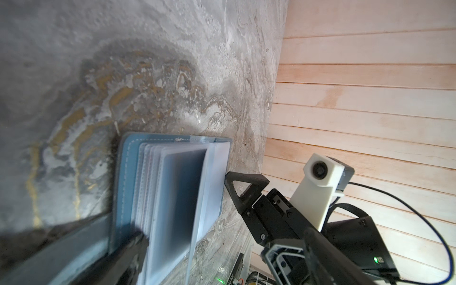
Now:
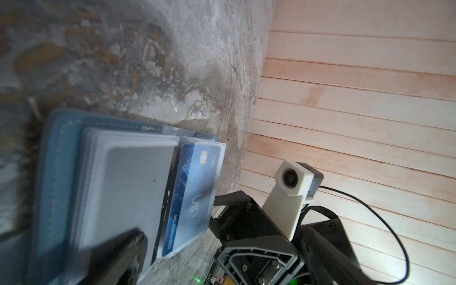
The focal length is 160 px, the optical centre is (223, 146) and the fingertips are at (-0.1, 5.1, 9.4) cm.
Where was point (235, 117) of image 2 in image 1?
[250, 124]
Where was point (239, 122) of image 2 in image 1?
[255, 128]
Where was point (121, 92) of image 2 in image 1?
[162, 112]
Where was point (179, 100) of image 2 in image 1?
[202, 113]
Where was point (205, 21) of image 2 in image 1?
[221, 47]
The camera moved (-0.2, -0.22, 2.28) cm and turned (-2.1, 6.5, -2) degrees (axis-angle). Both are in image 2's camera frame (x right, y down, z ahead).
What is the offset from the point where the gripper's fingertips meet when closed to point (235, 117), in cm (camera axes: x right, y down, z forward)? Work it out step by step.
Same point in image 1: (250, 124)
Lens distortion: small
Corrected for the turn = (250, 124) rotated by (2.1, -6.5, 2) degrees = (233, 119)
Disparity in x = 233 - 235 = -2 px, too small to triangulate
Depth ≈ 29.4 cm
Right of the camera ≈ 2.1 cm
Down from the camera ≈ -5.0 cm
From the fingertips = (right, down, depth) - fingertips = (2.1, -5.0, 29.4) - (-0.1, 5.1, 9.4) = (2.2, -10.1, 20.0) cm
Between the fingers? no
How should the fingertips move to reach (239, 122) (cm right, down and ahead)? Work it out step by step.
Same point in image 1: (255, 128)
Lens distortion: small
Corrected for the turn = (255, 128) rotated by (2.1, -6.5, 2) degrees = (237, 123)
Disparity in x = 237 - 239 = -2 px, too small to triangulate
Depth ≈ 33.0 cm
Right of the camera ≈ 3.2 cm
Down from the camera ≈ -4.6 cm
From the fingertips = (right, down, depth) - fingertips = (3.2, -4.6, 33.0) - (-0.1, 5.1, 9.4) = (3.3, -9.7, 23.6) cm
Between the fingers? no
